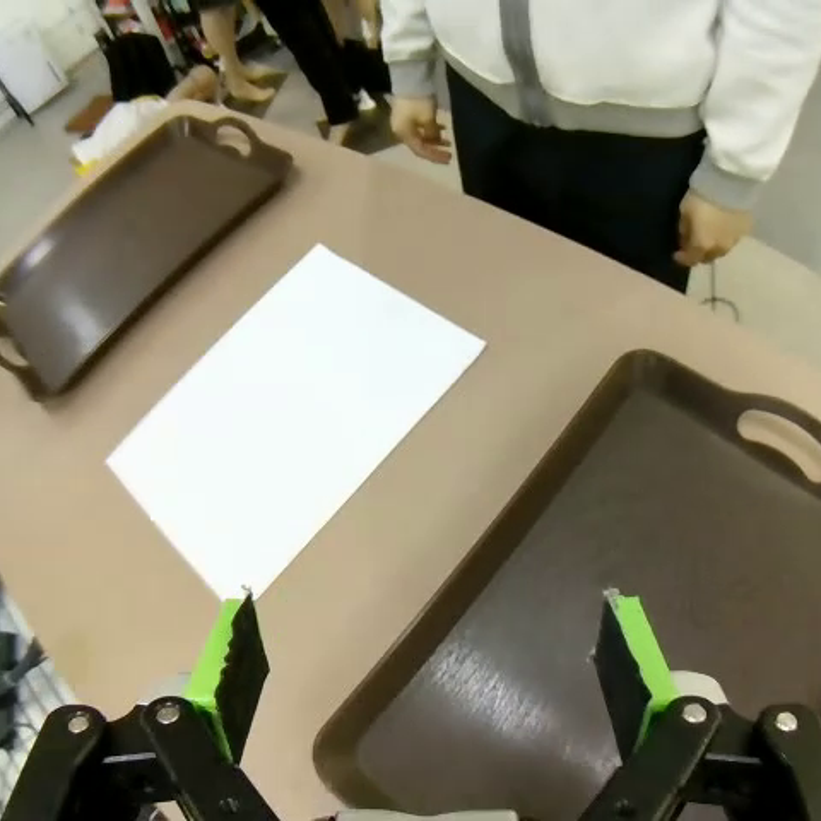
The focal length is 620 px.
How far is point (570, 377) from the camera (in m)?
0.481
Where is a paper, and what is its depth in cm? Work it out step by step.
Position in the image: (255, 448)
Endpoints: (171, 540), (397, 293)
Size in the image = √((397 - 171)² + (540 - 293)²) = 335 px
Physical size ≈ 29.3 cm
Distance from the camera = focal length × physical size / size in the image = 620 × 29.3 / 335 = 54.2 cm
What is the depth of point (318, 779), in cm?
37.4
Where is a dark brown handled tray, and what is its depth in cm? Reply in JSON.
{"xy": [775, 577], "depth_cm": 37.7}
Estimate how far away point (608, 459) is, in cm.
43.9
